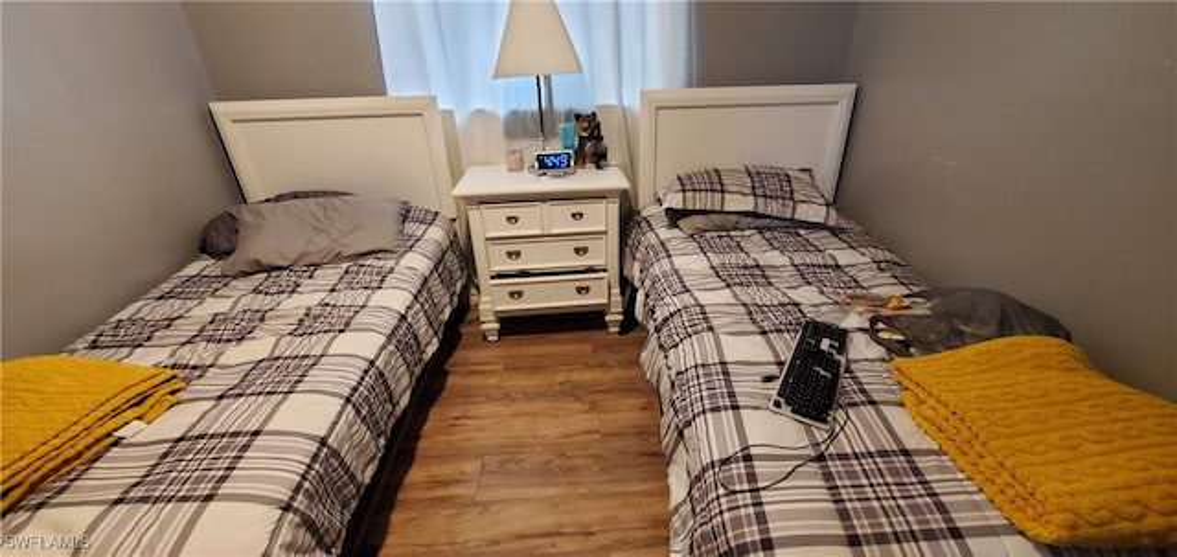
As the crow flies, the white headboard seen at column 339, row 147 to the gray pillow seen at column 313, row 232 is 47 cm.
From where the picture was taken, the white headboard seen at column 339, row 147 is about 233 cm away.
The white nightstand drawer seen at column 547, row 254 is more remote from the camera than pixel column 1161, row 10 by 97 cm.
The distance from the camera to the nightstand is 225 cm.
